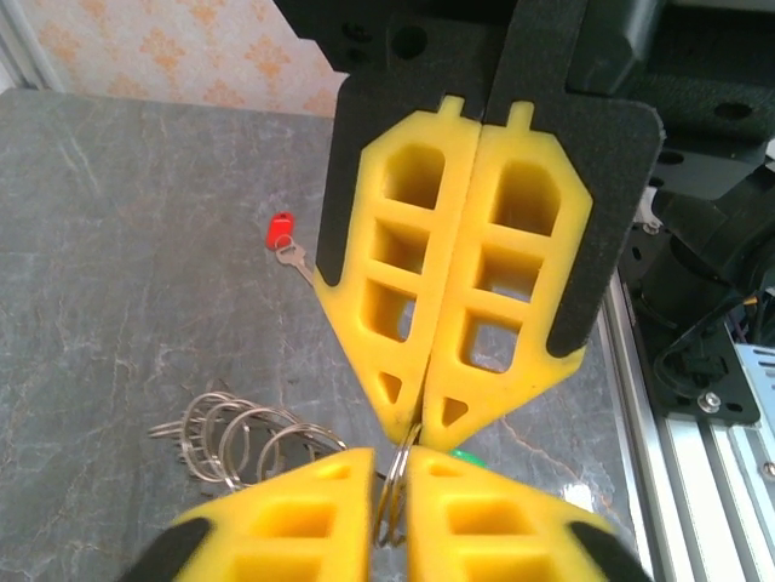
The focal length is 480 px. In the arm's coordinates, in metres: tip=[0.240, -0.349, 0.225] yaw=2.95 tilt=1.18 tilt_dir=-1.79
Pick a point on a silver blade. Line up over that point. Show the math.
Silver blade: pixel (291, 256)
Going straight down, the gripper lands: below the picture
Gap right in the picture ≈ -0.077 m
Gap up in the picture ≈ 0.269 m
Picture right, in the arm's axes = (cos(yaw), sin(yaw)) = (cos(2.95), sin(2.95)) = (-0.982, 0.190)
Picture up, in the arm's axes = (-sin(yaw), cos(yaw)) = (-0.190, -0.982)
Move = gap right * picture right + gap up * picture up = -0.077 * (-0.982, 0.190) + 0.269 * (-0.190, -0.982) = (0.025, -0.279) m
New position = tip + move = (0.240, -0.349) + (0.025, -0.279) = (0.265, -0.628) m
Distance to move = sqrt(0.025^2 + (-0.279)^2) = 0.280 m
Already lined up (within 0.02 m)? 0.280 >= 0.02, so no
